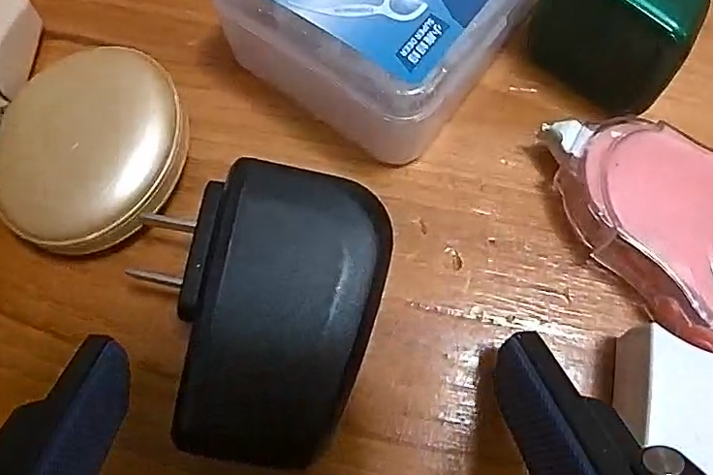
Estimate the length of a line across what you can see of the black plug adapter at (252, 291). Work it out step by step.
Real size ≈ 5.6 cm
Edge pixels: (215, 457), (282, 165)
Apparent size = √((282 − 215)² + (457 − 165)²) = 300 px
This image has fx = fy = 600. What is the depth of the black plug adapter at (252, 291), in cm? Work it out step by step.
Distance = focal length × real size ÷ apparent size = 600 × 5.6 ÷ 300 = 11.2 cm
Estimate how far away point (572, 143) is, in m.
0.124
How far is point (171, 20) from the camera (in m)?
0.159
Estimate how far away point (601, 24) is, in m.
0.119
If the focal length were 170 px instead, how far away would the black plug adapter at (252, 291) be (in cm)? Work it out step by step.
Distance = focal length × real size ÷ apparent size = 170 × 5.6 ÷ 300 = 3.2 cm
